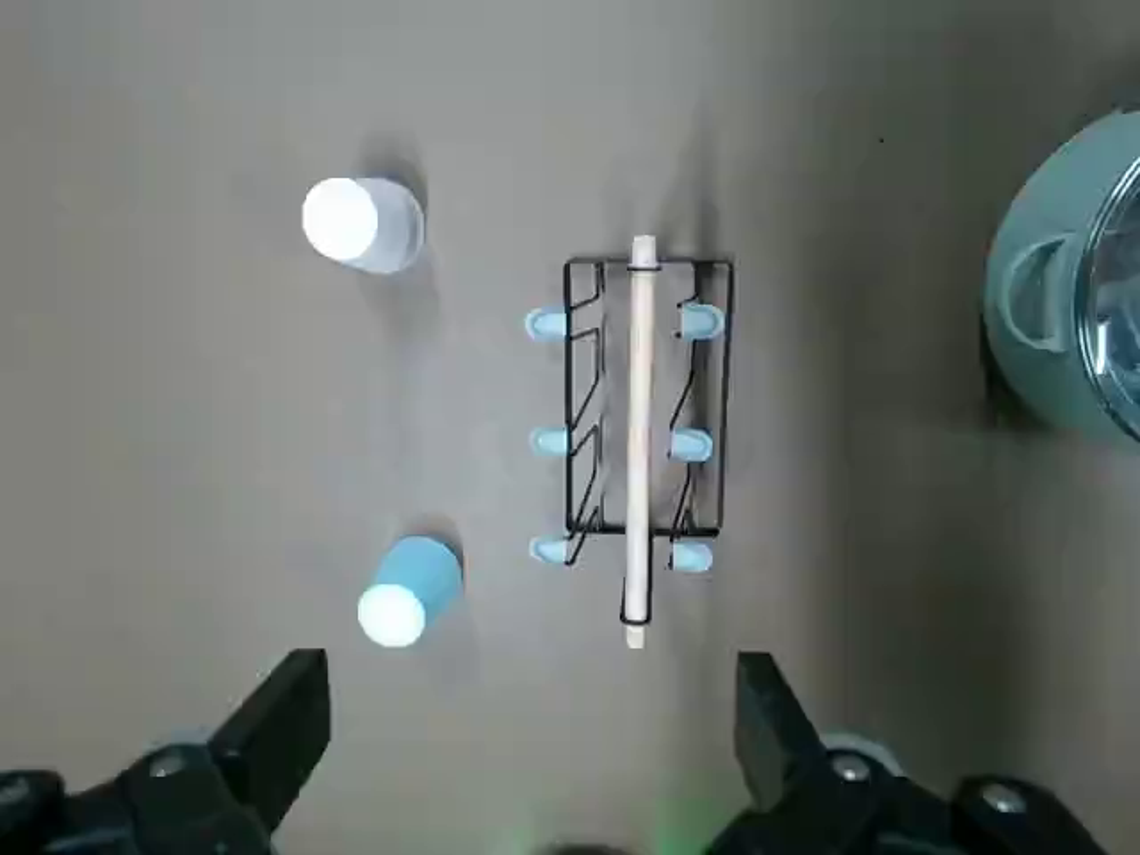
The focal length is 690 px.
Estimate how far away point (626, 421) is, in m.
0.583
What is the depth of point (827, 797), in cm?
9.0
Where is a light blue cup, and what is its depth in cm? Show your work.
Location: (417, 579)
Edge pixels: (366, 633), (448, 547)
Apparent size = √((448 − 366)² + (633 − 547)²) = 119 px
Physical size ≈ 10.1 cm
Distance from the camera = focal length × physical size / apparent size = 690 × 10.1 / 119 = 58.6 cm
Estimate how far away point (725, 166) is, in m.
0.530
